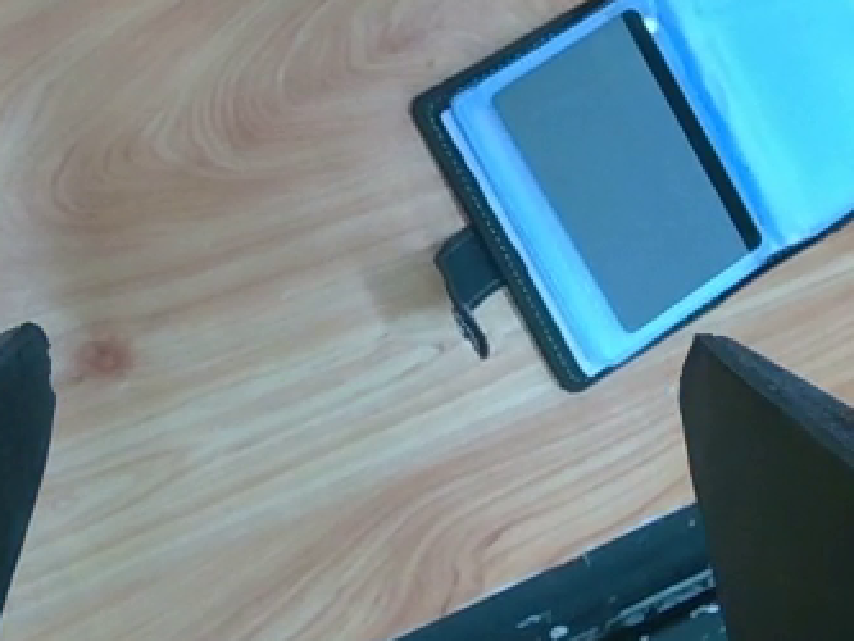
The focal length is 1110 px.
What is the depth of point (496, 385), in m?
0.343
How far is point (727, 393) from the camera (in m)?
0.133
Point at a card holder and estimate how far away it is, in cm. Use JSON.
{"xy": [809, 26], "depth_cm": 34.8}
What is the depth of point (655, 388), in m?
0.354
